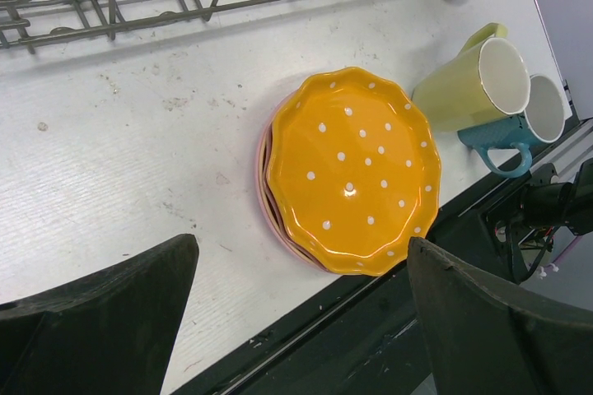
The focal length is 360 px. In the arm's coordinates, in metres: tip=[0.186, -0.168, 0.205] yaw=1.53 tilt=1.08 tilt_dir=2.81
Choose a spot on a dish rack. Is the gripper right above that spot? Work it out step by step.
Dish rack: at (1, 29)
Where the gripper would land: (203, 242)
Gap right in the picture ≈ -0.157 m
Gap up in the picture ≈ 0.157 m
Picture right, in the arm's axes = (cos(yaw), sin(yaw)) = (cos(1.53), sin(1.53)) = (0.041, 0.999)
Picture up, in the arm's axes = (-sin(yaw), cos(yaw)) = (-0.999, 0.041)
Move = gap right * picture right + gap up * picture up = -0.157 * (0.041, 0.999) + 0.157 * (-0.999, 0.041) = (-0.163, -0.150) m
Target = tip + move = (0.186, -0.168) + (-0.163, -0.150) = (0.023, -0.318) m
Length of the move = sqrt((-0.163)^2 + (-0.150)^2) = 0.222 m
Lined up (within 0.02 m)? 0.222 >= 0.02, so no
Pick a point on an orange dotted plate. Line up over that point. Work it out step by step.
Orange dotted plate: at (355, 166)
Where the gripper would land: (203, 242)
Gap right in the picture ≈ 0.130 m
Gap up in the picture ≈ 0.075 m
Picture right, in the arm's axes = (cos(yaw), sin(yaw)) = (cos(1.53), sin(1.53)) = (0.041, 0.999)
Picture up, in the arm's axes = (-sin(yaw), cos(yaw)) = (-0.999, 0.041)
Move = gap right * picture right + gap up * picture up = 0.130 * (0.041, 0.999) + 0.075 * (-0.999, 0.041) = (-0.070, 0.133) m
Target = tip + move = (0.186, -0.168) + (-0.070, 0.133) = (0.116, -0.035) m
Length of the move = sqrt((-0.070)^2 + 0.133^2) = 0.150 m
Lined up before moving (within 0.02 m)? 0.150 >= 0.02, so no
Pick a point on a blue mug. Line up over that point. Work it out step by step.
Blue mug: at (532, 127)
Where the gripper would land: (203, 242)
Gap right in the picture ≈ 0.356 m
Gap up in the picture ≈ 0.141 m
Picture right, in the arm's axes = (cos(yaw), sin(yaw)) = (cos(1.53), sin(1.53)) = (0.041, 0.999)
Picture up, in the arm's axes = (-sin(yaw), cos(yaw)) = (-0.999, 0.041)
Move = gap right * picture right + gap up * picture up = 0.356 * (0.041, 0.999) + 0.141 * (-0.999, 0.041) = (-0.126, 0.361) m
Target = tip + move = (0.186, -0.168) + (-0.126, 0.361) = (0.060, 0.193) m
Length of the move = sqrt((-0.126)^2 + 0.361^2) = 0.382 m
Lined up before moving (within 0.02 m)? 0.382 >= 0.02, so no
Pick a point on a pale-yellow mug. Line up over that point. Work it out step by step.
Pale-yellow mug: at (473, 90)
Where the gripper would land: (203, 242)
Gap right in the picture ≈ 0.236 m
Gap up in the picture ≈ 0.155 m
Picture right, in the arm's axes = (cos(yaw), sin(yaw)) = (cos(1.53), sin(1.53)) = (0.041, 0.999)
Picture up, in the arm's axes = (-sin(yaw), cos(yaw)) = (-0.999, 0.041)
Move = gap right * picture right + gap up * picture up = 0.236 * (0.041, 0.999) + 0.155 * (-0.999, 0.041) = (-0.145, 0.242) m
Target = tip + move = (0.186, -0.168) + (-0.145, 0.242) = (0.041, 0.074) m
Length of the move = sqrt((-0.145)^2 + 0.242^2) = 0.282 m
Lined up before moving (within 0.02 m)? 0.282 >= 0.02, so no
